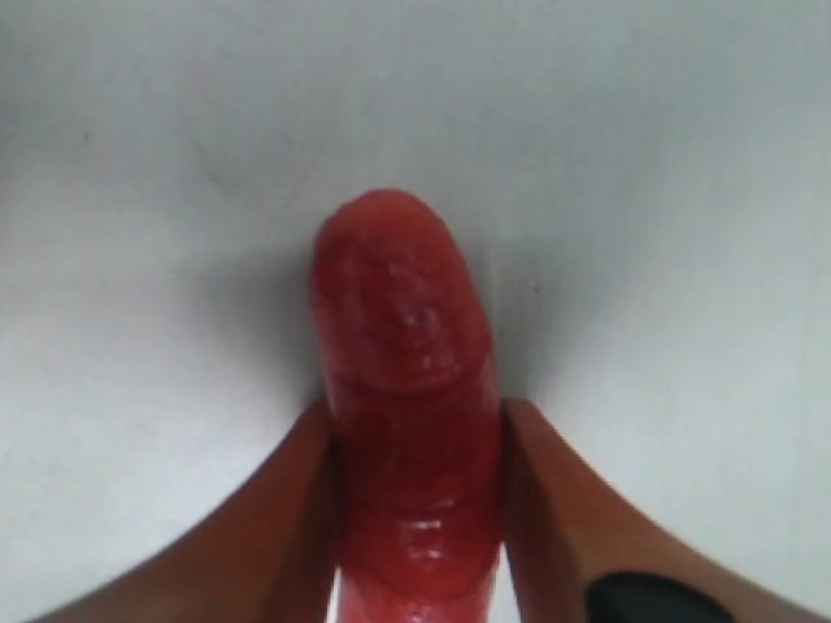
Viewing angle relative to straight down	20 deg
